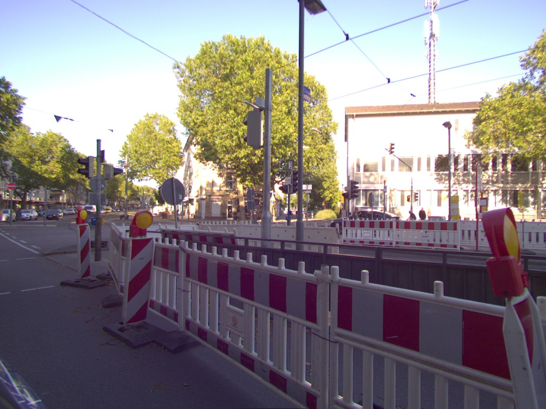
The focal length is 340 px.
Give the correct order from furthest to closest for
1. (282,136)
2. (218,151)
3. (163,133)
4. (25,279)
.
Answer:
(163,133) > (218,151) > (282,136) > (25,279)

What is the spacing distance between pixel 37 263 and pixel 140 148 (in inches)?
2113

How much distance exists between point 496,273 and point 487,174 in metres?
32.7

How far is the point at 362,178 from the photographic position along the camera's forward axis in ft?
125

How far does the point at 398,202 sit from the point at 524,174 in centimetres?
1263

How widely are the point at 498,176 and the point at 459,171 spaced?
378cm

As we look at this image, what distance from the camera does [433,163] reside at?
36.6 meters

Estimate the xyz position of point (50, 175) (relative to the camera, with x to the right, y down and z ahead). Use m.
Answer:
(-41.58, -5.34, 64.01)

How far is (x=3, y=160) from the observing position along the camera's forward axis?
205 feet

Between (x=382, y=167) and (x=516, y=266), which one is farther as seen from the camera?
(x=382, y=167)

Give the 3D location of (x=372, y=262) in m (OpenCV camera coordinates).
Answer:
(2.88, 1.65, 9.87)

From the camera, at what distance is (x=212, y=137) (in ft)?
127

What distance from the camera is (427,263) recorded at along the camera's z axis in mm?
9794

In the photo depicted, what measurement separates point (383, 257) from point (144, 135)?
55224 mm

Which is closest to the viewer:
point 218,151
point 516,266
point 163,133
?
point 516,266

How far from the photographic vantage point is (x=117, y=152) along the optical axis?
211ft

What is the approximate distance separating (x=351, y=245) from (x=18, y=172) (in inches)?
3166

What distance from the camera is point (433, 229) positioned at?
11.4 m

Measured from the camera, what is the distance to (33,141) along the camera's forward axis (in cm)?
6442

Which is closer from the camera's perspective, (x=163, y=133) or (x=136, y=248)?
(x=136, y=248)

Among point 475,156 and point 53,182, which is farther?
point 53,182

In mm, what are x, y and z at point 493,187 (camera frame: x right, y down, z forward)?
(23080, -1680, 35418)

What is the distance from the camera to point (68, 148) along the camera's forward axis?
7126cm
